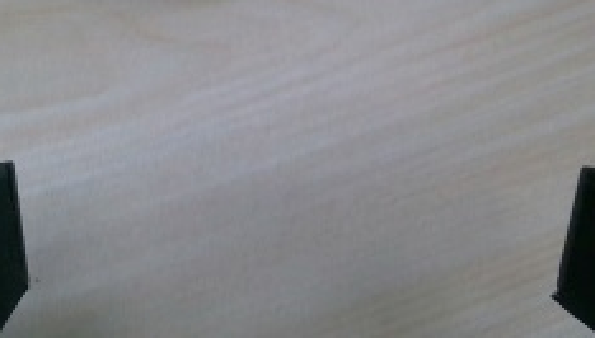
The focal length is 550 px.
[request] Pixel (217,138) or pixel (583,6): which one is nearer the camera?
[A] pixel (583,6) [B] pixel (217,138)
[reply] [B] pixel (217,138)
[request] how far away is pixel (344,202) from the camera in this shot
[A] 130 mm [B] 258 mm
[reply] [A] 130 mm
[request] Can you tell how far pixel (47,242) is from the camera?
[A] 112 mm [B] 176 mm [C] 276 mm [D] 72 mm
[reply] [A] 112 mm
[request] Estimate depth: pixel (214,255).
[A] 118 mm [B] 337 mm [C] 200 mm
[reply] [A] 118 mm
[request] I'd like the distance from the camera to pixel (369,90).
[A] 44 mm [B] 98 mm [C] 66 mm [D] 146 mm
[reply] [D] 146 mm
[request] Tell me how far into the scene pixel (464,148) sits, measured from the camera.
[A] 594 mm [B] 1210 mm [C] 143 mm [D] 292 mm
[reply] [C] 143 mm
